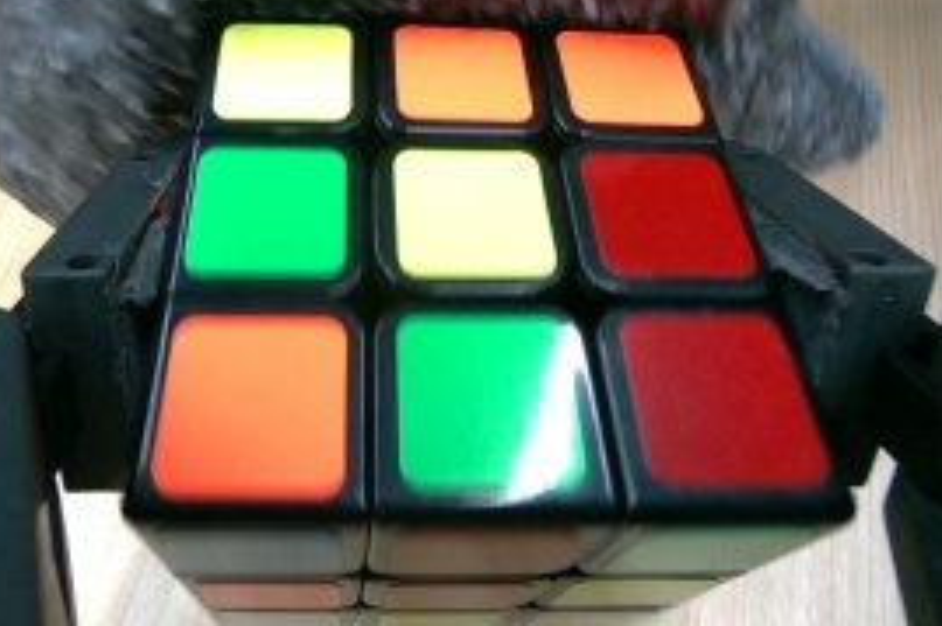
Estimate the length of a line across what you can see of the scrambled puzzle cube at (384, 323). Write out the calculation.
Actual size ≈ 5.9 cm
Opposite edges: (162, 323), (782, 323)
Size in the image = 782 − 162 = 620 px
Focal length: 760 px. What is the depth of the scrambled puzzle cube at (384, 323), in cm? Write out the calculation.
Distance from the camera = focal length × actual size / size in the image = 760 × 5.9 / 620 = 7.2 cm
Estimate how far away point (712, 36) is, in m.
0.12
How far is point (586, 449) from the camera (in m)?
0.06
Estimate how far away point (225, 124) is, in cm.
8.5
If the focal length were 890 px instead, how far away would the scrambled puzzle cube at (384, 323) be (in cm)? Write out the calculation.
Distance from the camera = focal length × actual size / size in the image = 890 × 5.9 / 620 = 8.5 cm
